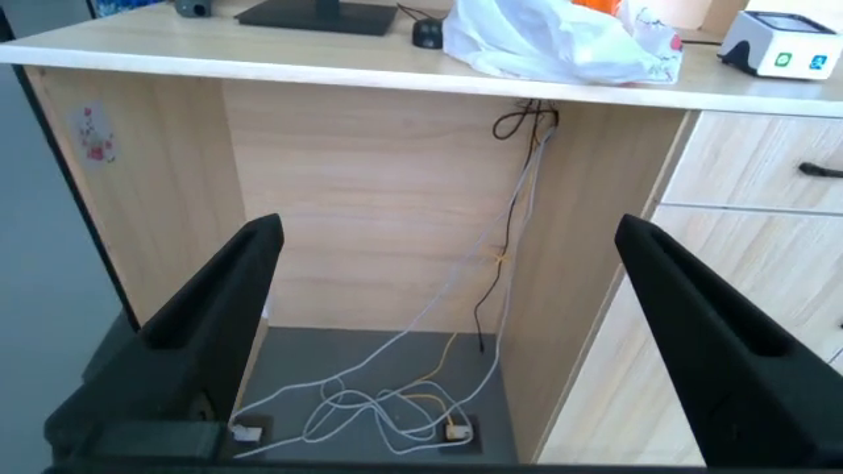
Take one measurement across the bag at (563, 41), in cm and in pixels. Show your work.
Physical size ≈ 28.9 cm
Edges: (442, 38), (679, 45)
Size in pixels = √((679 - 442)² + (45 - 38)²) = 237 px
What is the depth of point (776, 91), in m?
0.502
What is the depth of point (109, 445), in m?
0.062
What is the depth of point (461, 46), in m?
0.509
